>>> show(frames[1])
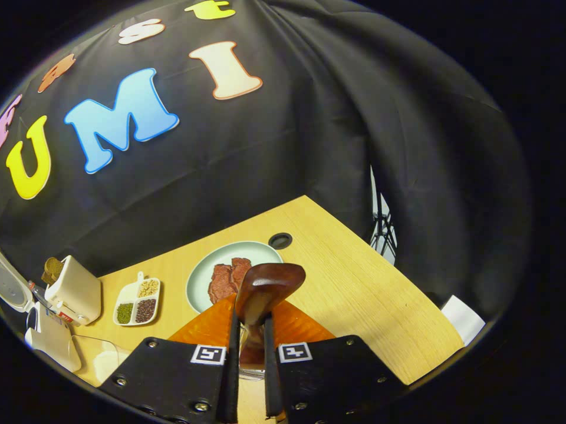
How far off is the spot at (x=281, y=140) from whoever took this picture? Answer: 563 millimetres
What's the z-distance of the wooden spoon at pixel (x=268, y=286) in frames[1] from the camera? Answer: 75 millimetres
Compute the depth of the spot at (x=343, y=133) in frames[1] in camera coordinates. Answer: 552 millimetres
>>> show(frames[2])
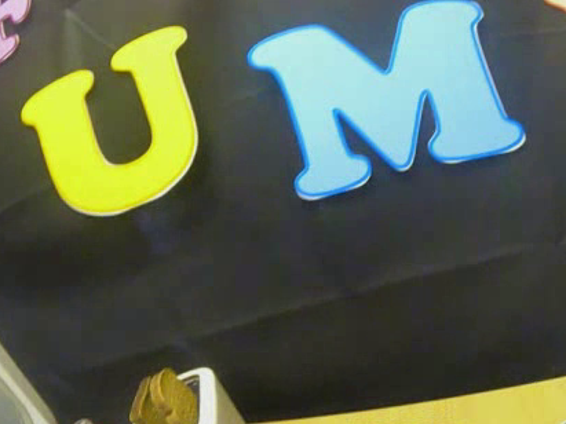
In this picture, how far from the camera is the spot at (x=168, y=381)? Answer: 486 millimetres
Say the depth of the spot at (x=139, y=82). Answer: 659 millimetres
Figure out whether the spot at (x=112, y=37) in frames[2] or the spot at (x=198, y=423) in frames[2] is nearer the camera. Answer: The spot at (x=198, y=423) in frames[2]
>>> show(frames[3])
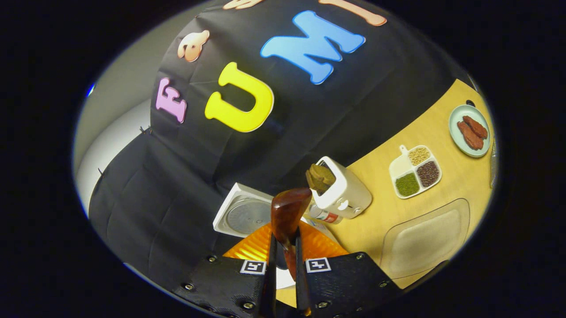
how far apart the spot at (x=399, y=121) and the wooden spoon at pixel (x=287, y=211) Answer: 648 millimetres
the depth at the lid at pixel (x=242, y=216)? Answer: 403 millimetres
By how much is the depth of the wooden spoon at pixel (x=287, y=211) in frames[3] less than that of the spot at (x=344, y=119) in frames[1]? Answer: 440 millimetres
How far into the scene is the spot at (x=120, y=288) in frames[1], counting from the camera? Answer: 342 millimetres
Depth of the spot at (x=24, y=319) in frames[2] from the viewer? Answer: 758 millimetres
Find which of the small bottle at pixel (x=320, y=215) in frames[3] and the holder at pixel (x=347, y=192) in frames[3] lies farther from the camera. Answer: The small bottle
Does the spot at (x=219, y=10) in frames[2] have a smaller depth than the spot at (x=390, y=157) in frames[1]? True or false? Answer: False
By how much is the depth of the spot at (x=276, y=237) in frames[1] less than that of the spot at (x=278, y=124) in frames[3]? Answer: 150 millimetres
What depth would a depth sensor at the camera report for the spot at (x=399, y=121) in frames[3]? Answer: 441 millimetres
